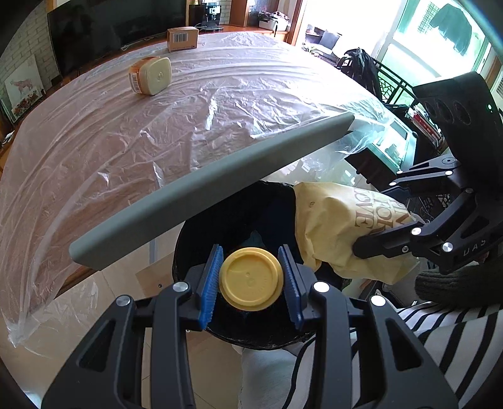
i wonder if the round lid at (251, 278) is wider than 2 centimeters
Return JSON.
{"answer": true}
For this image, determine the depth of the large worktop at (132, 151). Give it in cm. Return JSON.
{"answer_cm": 14.1}
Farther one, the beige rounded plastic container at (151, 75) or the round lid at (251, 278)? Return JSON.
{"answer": "beige rounded plastic container"}
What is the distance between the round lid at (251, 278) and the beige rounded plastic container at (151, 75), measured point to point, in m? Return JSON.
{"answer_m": 0.231}
